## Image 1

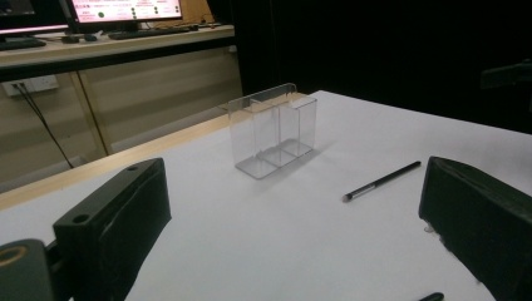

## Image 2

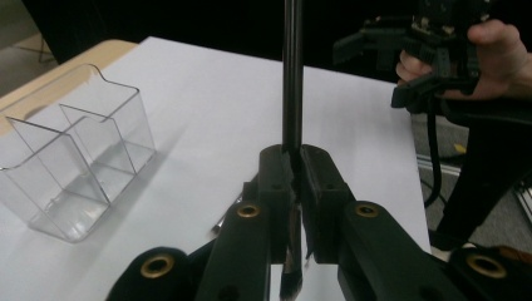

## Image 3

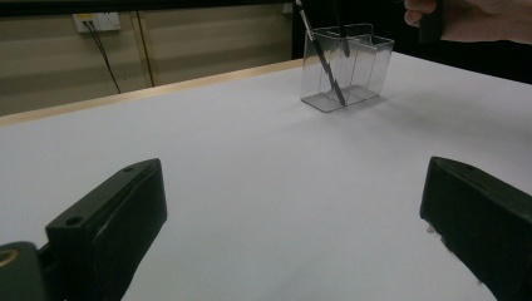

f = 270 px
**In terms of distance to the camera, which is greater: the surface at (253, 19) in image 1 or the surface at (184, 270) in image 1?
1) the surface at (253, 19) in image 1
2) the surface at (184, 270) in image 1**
1) the surface at (253, 19) in image 1

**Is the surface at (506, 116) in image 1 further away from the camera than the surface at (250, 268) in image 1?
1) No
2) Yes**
2) Yes

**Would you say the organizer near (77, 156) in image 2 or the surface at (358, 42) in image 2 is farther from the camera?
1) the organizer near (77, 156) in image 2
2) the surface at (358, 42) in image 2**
2) the surface at (358, 42) in image 2

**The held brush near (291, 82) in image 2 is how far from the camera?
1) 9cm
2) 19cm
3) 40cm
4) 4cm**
1) 9cm

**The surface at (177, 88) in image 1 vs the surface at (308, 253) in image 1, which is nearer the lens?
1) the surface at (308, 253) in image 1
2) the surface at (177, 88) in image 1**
1) the surface at (308, 253) in image 1

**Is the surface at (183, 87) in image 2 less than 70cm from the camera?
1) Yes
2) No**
1) Yes

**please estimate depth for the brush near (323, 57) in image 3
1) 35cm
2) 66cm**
1) 35cm

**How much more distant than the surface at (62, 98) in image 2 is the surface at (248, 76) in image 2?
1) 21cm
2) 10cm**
1) 21cm

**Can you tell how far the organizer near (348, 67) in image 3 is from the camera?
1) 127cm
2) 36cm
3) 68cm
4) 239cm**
2) 36cm

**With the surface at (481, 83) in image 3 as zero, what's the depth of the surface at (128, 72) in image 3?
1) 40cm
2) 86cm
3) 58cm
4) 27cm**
2) 86cm

